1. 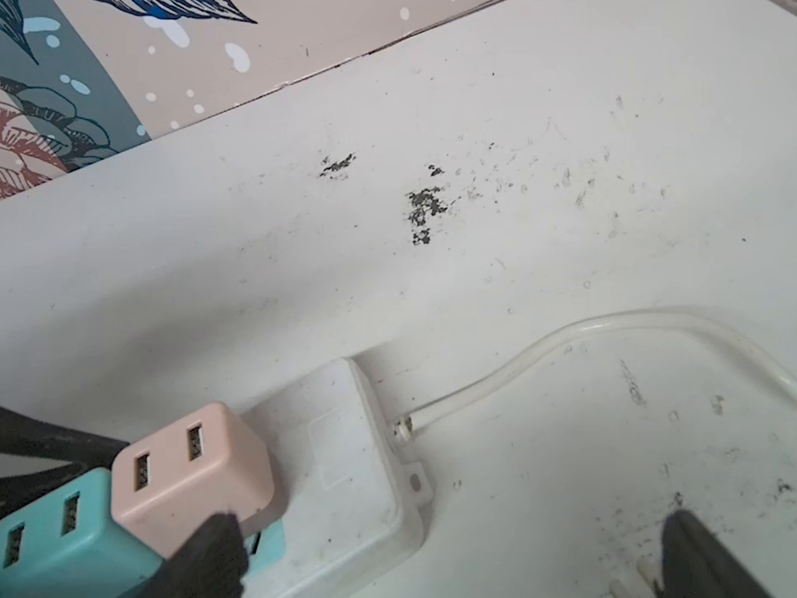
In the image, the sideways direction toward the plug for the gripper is left.
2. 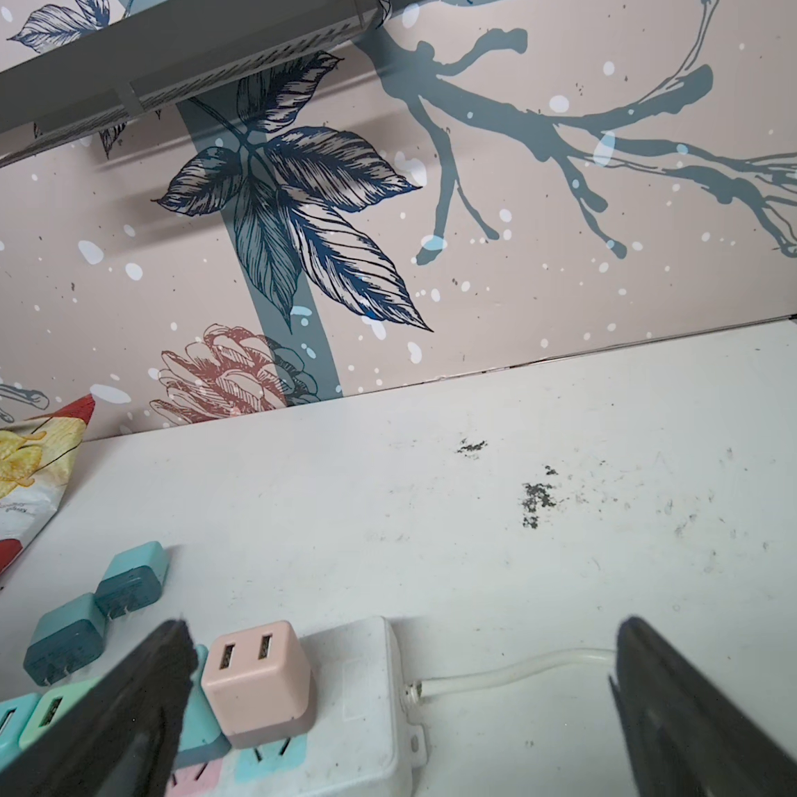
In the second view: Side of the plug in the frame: left.
